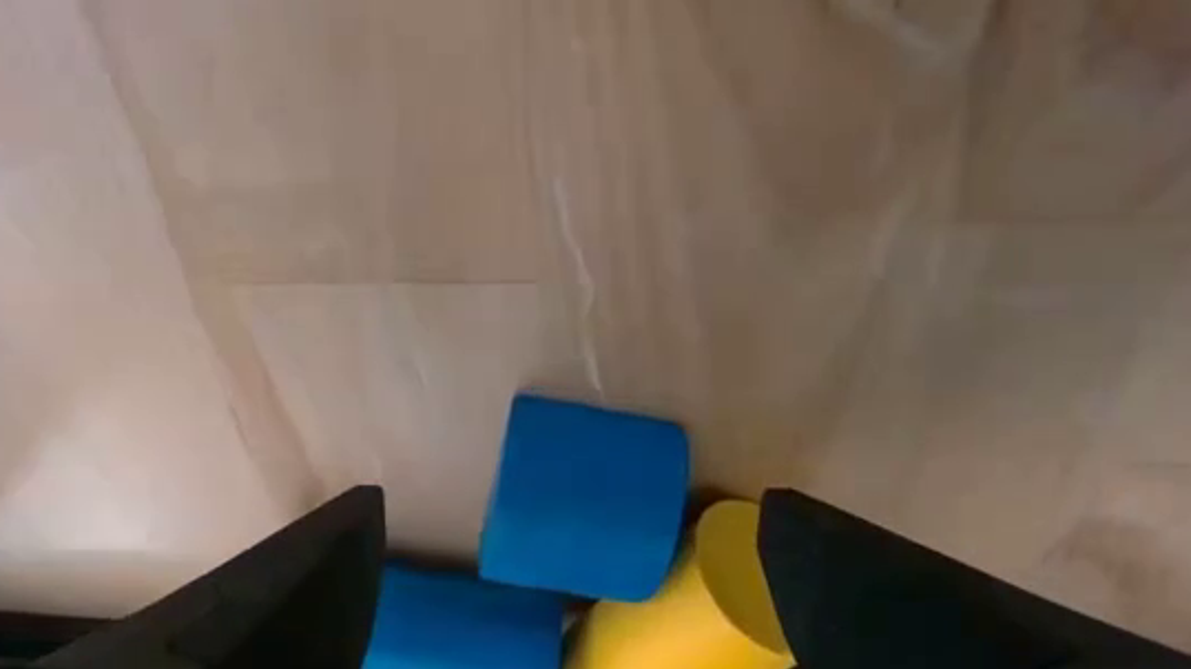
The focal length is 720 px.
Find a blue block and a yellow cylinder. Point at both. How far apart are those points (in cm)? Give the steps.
Blue block: at (581, 532), depth ≈ 11.6 cm
Yellow cylinder: at (674, 652), depth ≈ 12.8 cm
Gap across the image ≈ 3.0 cm
Depth gap = 12.8 - 11.6 = 1.2 cm
Straight-line distance = sqrt(gap across the image^2 + depth gap^2) = sqrt(3.0^2 + 1.2^2) = 3.2 cm
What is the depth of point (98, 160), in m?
0.097
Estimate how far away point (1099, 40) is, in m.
0.074
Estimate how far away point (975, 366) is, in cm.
10.7
